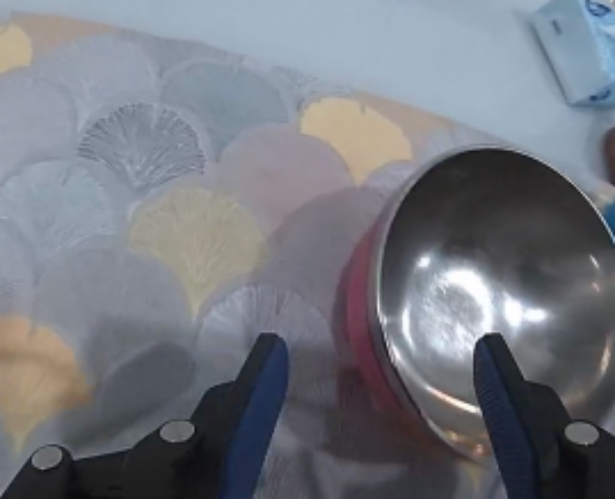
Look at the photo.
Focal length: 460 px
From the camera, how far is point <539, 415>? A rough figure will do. 3 inches
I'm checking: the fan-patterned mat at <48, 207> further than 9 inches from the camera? no
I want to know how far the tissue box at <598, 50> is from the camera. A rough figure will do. 10 inches
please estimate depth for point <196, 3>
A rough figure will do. 9 inches
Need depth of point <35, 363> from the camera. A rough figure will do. 6 inches
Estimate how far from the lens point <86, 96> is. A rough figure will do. 7 inches
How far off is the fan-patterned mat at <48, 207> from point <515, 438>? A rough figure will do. 7 inches
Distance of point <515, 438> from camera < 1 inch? no
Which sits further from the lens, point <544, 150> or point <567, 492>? point <544, 150>
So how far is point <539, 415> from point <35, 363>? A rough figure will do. 6 inches
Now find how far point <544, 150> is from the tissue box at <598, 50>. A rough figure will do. 4 inches
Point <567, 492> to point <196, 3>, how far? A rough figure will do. 10 inches
